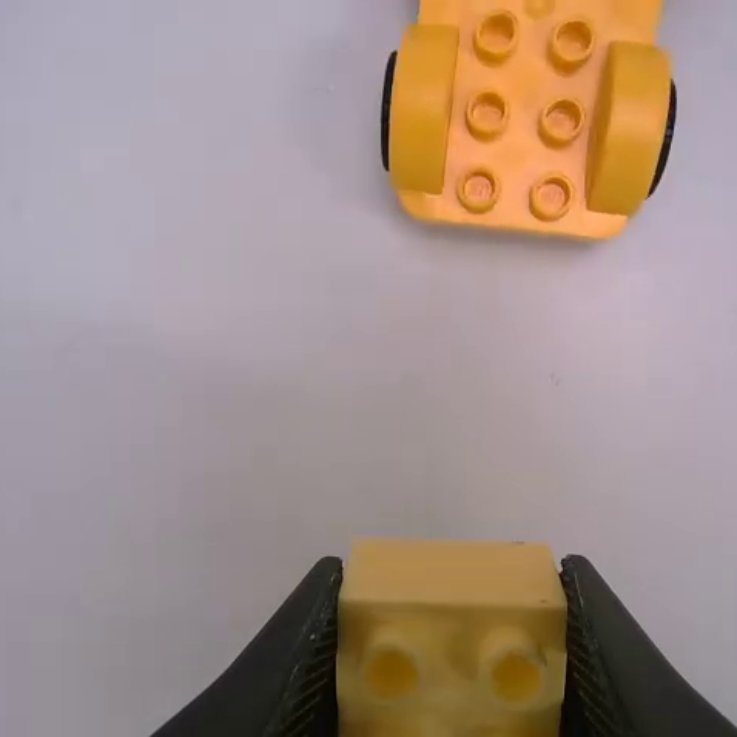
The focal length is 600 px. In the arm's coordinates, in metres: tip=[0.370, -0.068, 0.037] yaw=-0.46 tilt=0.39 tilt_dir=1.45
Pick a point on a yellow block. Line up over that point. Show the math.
Yellow block: at (452, 636)
Where the gripper would land: (441, 594)
Offset right in the image ~ 0.003 m
Offset up in the image ~ -0.002 m
Image right, in the arm's axes = (cos(yaw), sin(yaw)) = (cos(-0.46), sin(-0.46)) = (0.896, -0.444)
Image up, in the arm's axes = (-sin(yaw), cos(yaw)) = (0.444, 0.896)
Move = offset right * image right + offset up * image up = 0.003 * (0.896, -0.444) + (-0.002) * (0.444, 0.896) = (0.002, -0.003) m
New position = tip + move = (0.370, -0.068) + (0.002, -0.003) = (0.372, -0.071) m
Distance to move = sqrt(0.002**2 + (-0.003)**2) = 0.004 m
Lined up already (within 0.02 m)? 0.004 < 0.02, so yes
